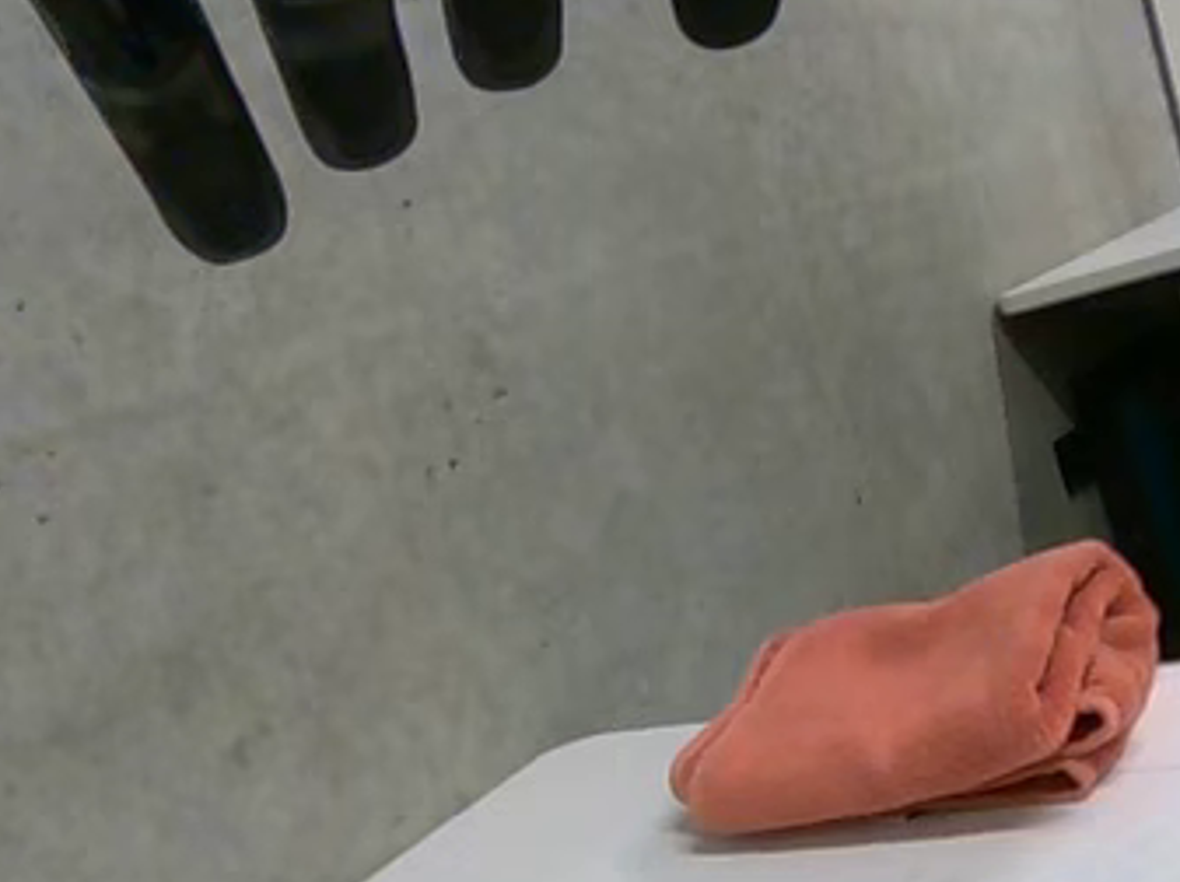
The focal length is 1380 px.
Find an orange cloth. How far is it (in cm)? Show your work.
Position in the image: (936, 691)
Opposite edges: (674, 790), (1160, 642)
Span in the image = √((1160 - 674)² + (790 - 642)²) = 508 px
Physical span ≈ 24.7 cm
Distance from the camera = focal length · physical span / span in the image = 1380 · 24.7 / 508 = 67.1 cm
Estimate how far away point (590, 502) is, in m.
1.047
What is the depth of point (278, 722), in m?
0.789
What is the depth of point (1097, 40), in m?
2.282
